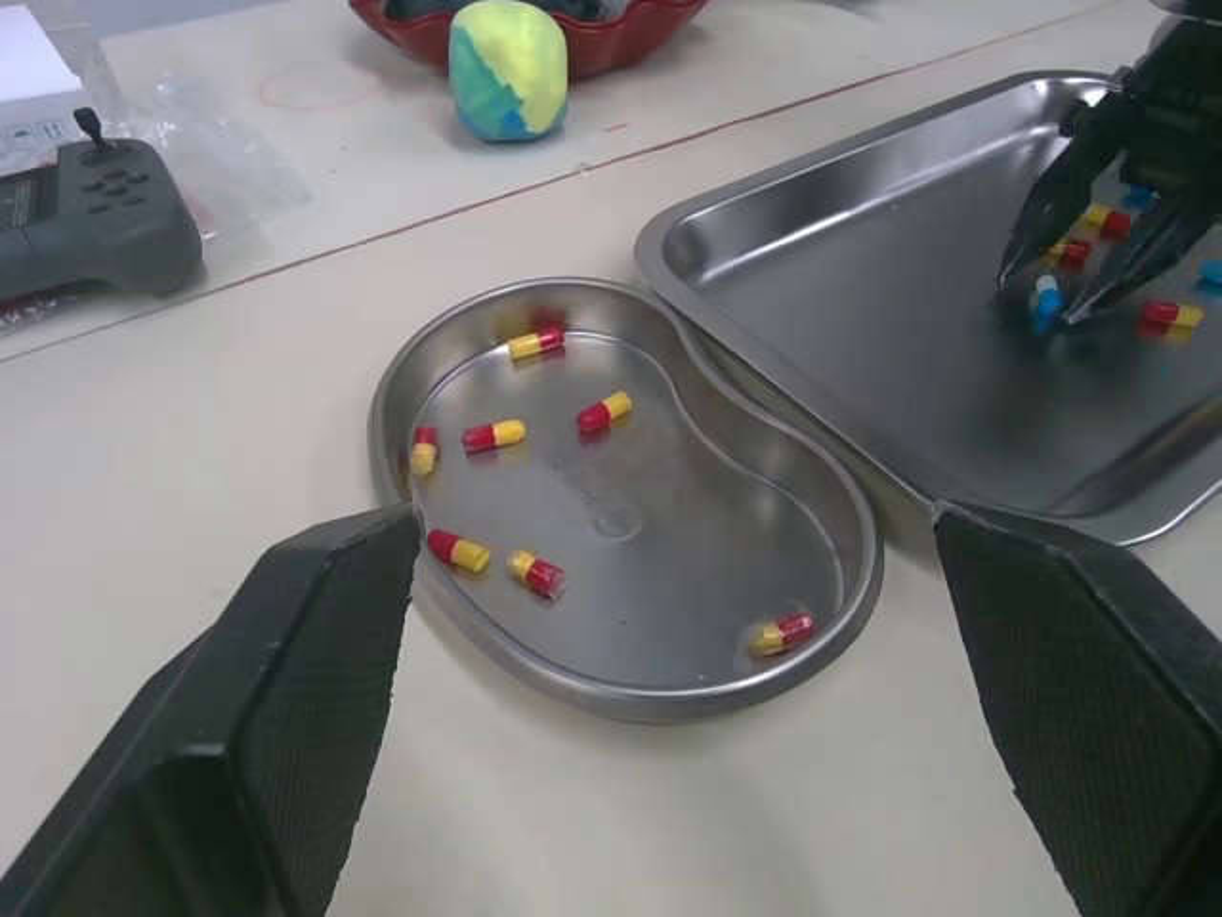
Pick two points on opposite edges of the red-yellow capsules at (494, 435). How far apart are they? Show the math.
True span ≈ 2.1 cm
Edges: (462, 442), (524, 430)
Span in the image = √((524 - 462)² + (442 - 430)²) = 63 px
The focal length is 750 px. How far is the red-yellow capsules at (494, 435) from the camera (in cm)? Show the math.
Distance from the camera = focal length × true span / span in the image = 750 × 2.1 / 63 = 25.0 cm
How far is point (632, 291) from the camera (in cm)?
27.6
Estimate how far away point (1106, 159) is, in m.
0.29
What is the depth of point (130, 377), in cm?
28.3
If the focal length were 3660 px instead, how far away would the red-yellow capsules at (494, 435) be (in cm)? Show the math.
Distance from the camera = focal length × true span / span in the image = 3660 × 2.1 / 63 = 122.0 cm
